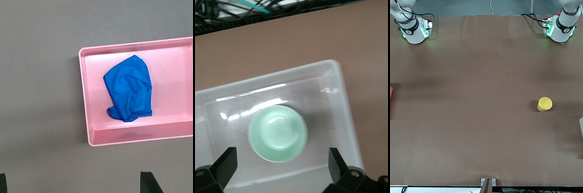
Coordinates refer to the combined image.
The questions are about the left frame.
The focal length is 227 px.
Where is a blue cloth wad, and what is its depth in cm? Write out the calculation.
Pixel: (129, 89)
Opposite edges: (125, 59), (132, 121)
Size in the image = sqrt((132 - 125)**2 + (121 - 59)**2) = 62 px
Real size ~ 16.9 cm
Depth = focal length * real size / size in the image = 227 * 16.9 / 62 = 61.9 cm
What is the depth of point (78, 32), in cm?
61.8
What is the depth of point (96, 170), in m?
0.67
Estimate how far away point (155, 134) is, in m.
0.59
